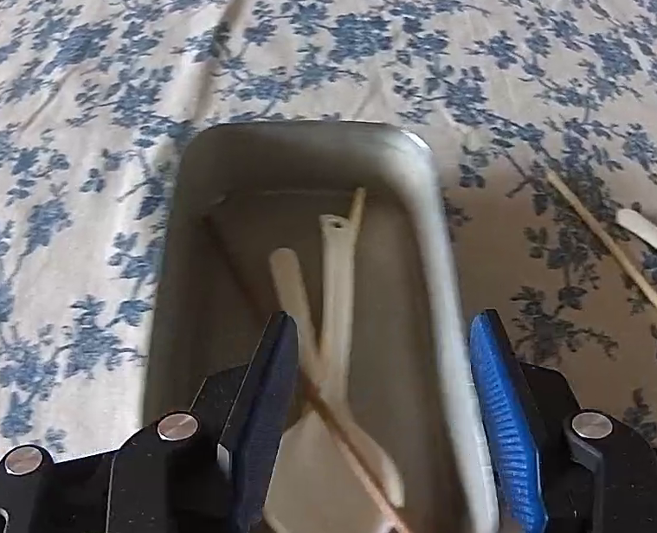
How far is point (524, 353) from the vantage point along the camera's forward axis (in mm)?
255

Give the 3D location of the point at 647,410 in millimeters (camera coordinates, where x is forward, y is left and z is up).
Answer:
(235, -162, -81)

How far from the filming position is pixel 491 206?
0.303m

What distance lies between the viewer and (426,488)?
0.719 ft

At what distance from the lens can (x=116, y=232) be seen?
28.6cm

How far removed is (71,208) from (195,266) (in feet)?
0.316

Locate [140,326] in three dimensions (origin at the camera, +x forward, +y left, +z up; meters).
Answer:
(0.257, 0.095, -0.032)

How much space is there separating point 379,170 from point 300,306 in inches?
3.34

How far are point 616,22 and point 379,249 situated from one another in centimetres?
37.3

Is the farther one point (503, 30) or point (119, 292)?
point (503, 30)

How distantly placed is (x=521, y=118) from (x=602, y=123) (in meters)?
0.068

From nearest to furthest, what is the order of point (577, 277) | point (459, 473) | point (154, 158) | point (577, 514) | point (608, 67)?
point (577, 514) < point (459, 473) < point (577, 277) < point (154, 158) < point (608, 67)

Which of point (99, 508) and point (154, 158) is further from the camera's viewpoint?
point (154, 158)

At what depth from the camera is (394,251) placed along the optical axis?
28.3 cm

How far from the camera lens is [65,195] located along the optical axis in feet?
0.978

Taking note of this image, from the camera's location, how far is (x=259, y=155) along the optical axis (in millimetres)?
274

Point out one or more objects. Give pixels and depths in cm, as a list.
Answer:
- metal tray (443, 235): 22.5 cm

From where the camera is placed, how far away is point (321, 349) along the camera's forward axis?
0.242m
